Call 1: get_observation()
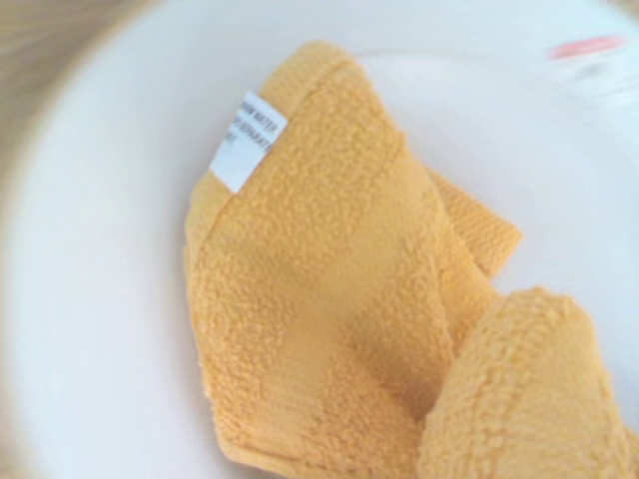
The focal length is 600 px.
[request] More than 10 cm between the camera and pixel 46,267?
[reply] Yes
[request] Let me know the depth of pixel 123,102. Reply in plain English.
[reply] Looks like 18.4 cm.
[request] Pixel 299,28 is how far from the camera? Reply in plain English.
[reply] 20.3 cm.
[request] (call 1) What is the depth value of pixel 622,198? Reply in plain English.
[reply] Estimated at 21.6 cm.
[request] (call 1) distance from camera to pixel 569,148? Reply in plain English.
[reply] About 21.7 cm.
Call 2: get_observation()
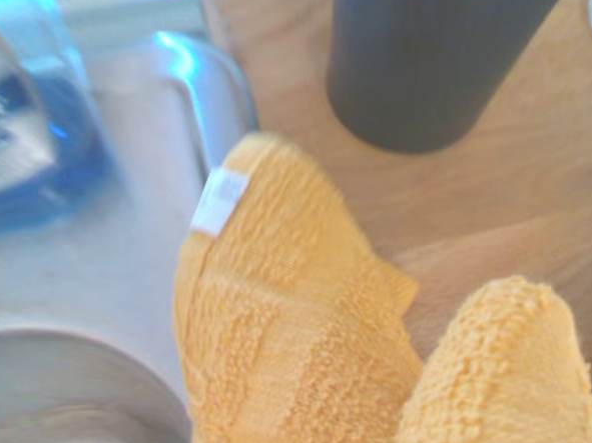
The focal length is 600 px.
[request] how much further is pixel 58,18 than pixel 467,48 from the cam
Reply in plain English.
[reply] About 8.7 cm.
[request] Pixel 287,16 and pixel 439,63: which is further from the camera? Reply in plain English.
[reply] That would be pixel 287,16.
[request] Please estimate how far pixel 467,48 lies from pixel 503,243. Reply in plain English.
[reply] Roughly 9.3 cm in a straight line.
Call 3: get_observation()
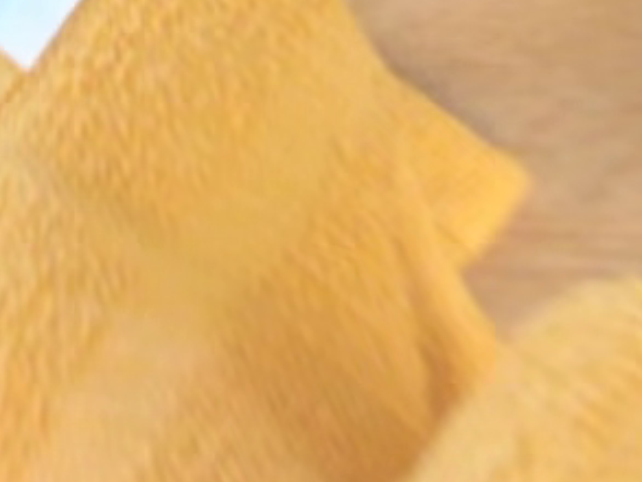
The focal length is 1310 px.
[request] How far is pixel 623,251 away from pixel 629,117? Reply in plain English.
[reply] Estimated: 2.4 cm.
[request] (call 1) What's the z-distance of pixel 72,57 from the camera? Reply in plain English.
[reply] It's about 20.3 cm away.
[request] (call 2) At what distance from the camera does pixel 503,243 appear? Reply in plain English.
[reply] About 25.2 cm from the camera.
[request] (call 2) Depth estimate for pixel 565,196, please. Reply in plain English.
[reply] I'd estimate 26.1 cm.
